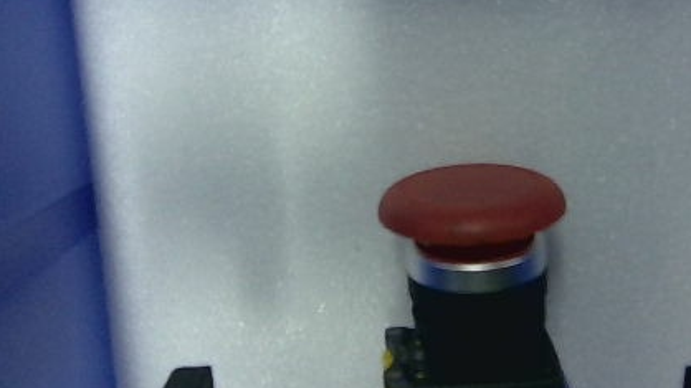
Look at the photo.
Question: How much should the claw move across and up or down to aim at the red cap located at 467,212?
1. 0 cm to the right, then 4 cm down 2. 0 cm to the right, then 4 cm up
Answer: 2.

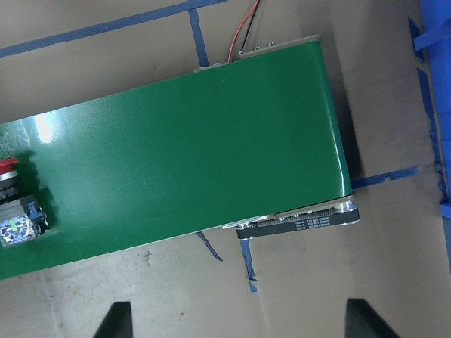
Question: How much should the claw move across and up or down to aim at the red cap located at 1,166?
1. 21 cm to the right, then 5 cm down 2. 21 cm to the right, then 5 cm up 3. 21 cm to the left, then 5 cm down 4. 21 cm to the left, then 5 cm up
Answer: 4.

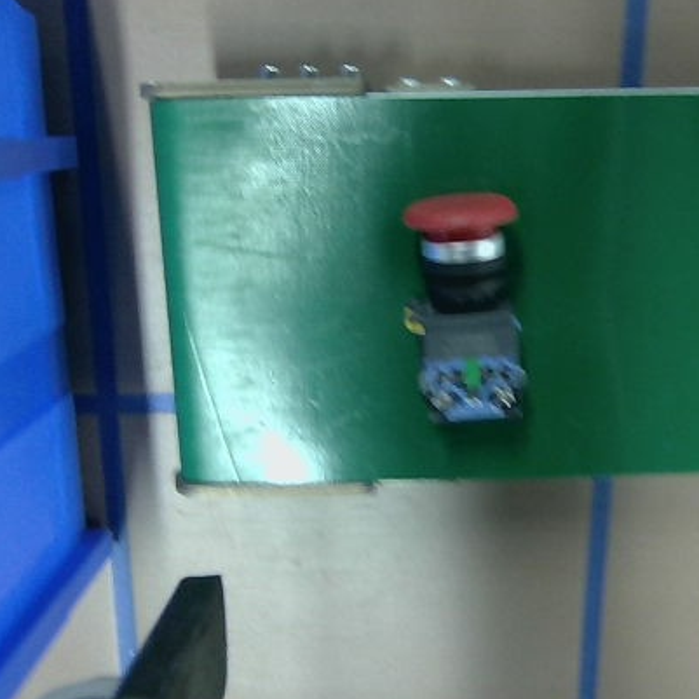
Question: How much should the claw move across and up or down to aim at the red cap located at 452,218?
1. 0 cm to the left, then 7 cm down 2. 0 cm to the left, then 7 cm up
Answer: 2.

